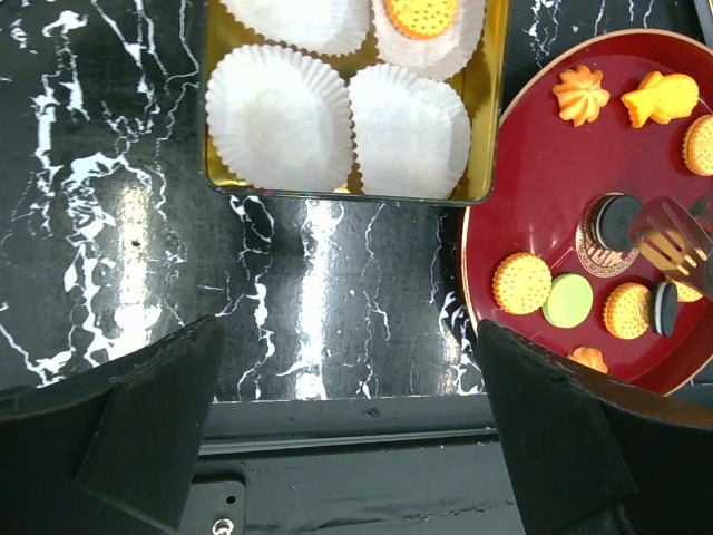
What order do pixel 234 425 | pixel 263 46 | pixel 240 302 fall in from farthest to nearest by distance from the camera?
pixel 234 425 > pixel 240 302 > pixel 263 46

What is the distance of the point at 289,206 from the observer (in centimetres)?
28.8

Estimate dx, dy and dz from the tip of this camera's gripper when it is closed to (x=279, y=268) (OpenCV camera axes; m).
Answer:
(-0.051, -0.022, 0.144)

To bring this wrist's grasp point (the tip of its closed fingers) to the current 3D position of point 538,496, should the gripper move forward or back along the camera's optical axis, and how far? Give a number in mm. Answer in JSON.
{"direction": "back", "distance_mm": 47}

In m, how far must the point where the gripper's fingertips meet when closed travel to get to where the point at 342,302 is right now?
0.161

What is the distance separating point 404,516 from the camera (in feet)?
1.154

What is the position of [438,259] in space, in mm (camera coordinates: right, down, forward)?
(60, -9, 325)

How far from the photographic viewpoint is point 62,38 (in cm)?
23.9

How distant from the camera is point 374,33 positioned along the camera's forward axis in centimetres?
25.6

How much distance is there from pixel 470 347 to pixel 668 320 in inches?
6.81

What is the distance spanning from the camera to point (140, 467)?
91 millimetres

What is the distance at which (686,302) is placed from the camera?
1.300ft

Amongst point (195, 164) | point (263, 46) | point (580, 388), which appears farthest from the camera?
point (195, 164)

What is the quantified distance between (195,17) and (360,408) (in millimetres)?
293

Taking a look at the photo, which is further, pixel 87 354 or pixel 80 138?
pixel 87 354

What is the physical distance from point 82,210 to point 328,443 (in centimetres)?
23.4

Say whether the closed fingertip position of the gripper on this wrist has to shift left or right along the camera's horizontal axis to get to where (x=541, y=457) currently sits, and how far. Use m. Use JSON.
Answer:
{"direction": "right", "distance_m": 0.045}

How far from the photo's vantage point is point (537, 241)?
1.118 ft

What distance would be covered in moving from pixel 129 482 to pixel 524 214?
314 millimetres

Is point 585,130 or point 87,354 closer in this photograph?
point 87,354

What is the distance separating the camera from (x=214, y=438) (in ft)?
1.041

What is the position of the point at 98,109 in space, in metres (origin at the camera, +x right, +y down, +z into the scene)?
(-0.150, -0.094, 0.249)

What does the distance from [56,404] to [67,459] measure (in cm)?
1.0

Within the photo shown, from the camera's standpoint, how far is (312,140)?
276 millimetres

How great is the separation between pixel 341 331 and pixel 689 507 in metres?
0.260

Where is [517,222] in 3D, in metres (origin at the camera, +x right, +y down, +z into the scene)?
(0.123, -0.038, 0.333)

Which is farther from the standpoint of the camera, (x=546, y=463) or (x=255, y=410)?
(x=255, y=410)
